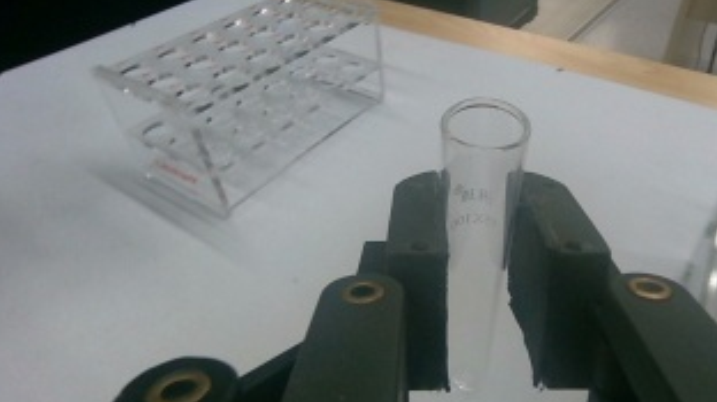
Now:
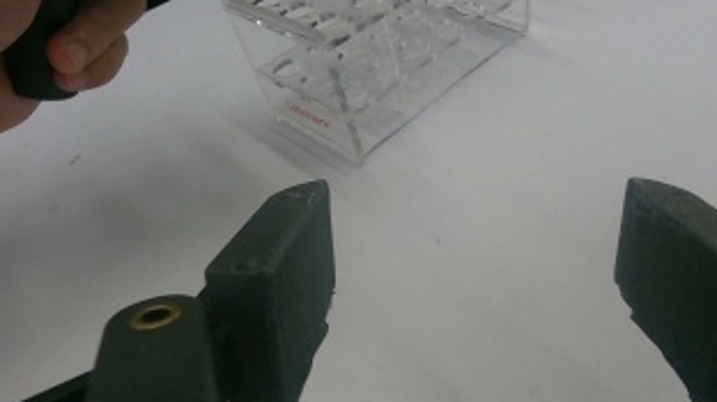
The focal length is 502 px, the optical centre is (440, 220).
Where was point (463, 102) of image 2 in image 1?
[324, 159]
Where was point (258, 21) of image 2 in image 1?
[126, 90]
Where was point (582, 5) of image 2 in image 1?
[432, 78]
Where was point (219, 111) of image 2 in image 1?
[87, 169]
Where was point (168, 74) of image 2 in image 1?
[32, 133]
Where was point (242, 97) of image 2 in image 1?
[112, 155]
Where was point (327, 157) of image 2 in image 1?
[195, 210]
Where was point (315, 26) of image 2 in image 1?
[181, 95]
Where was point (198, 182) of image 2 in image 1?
[61, 237]
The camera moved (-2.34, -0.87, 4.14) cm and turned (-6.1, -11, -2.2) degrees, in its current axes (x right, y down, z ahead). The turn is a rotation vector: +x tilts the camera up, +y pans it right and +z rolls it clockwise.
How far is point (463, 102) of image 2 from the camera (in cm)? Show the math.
Same point in image 1: (324, 159)
Lens distortion: small
Corrected for the turn = (324, 159) rotated by (6.1, 11, 2.2) degrees = (425, 103)
Parallax in x = 425 - 463 = -38 px
Pixels from centre = 425 - 440 = -15 px
Depth = (focal length * move right - pixels from centre * move ahead) / parallax = (502 * (-2.34) - (-15) * 4.14) / (-38) = (-1174.68 - (-62.1)) / (-38) = -1112.58 / (-38) = 29.3 cm
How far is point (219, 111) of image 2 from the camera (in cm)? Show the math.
Same point in image 1: (87, 169)
Lens distortion: small
Corrected for the turn = (87, 169) rotated by (6.1, 11, 2.2) degrees = (214, 112)
Parallax in x = 214 - 219 = -5 px, too small to triangulate
Estimated depth ≈ 31.3 cm
